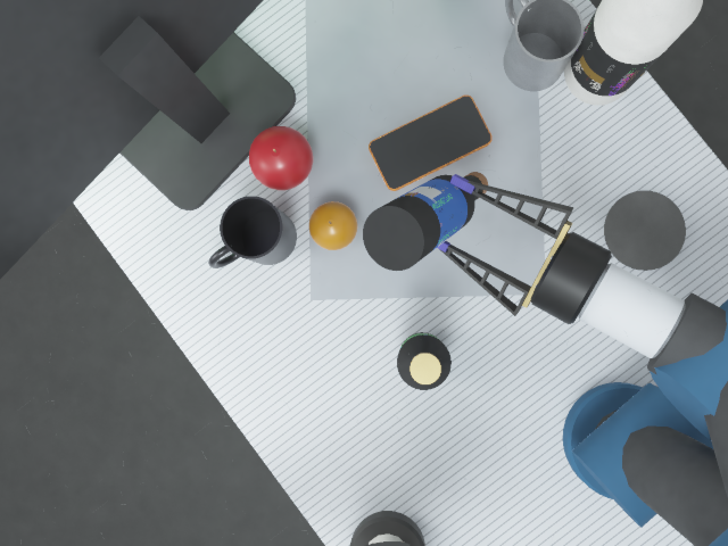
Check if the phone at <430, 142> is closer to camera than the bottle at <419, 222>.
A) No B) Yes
A

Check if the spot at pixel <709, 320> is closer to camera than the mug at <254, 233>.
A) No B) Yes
B

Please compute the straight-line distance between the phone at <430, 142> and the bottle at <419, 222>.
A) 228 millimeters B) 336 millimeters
B

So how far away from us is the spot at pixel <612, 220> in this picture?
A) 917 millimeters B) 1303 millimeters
A

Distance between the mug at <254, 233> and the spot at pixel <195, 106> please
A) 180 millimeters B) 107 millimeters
A

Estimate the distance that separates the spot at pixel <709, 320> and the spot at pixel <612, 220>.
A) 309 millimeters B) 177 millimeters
A

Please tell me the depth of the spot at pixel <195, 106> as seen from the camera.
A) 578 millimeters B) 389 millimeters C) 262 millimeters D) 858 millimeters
D

